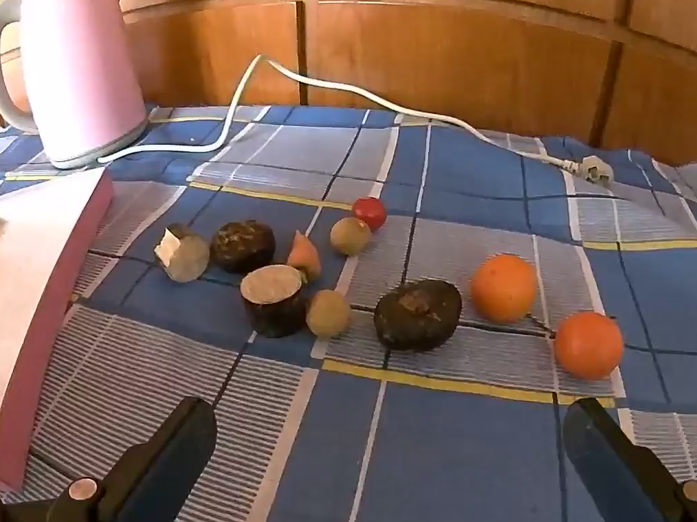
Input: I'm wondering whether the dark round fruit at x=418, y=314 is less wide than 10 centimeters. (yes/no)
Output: yes
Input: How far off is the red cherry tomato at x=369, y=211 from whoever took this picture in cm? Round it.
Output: 31 centimeters
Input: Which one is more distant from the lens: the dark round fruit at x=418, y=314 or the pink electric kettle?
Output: the pink electric kettle
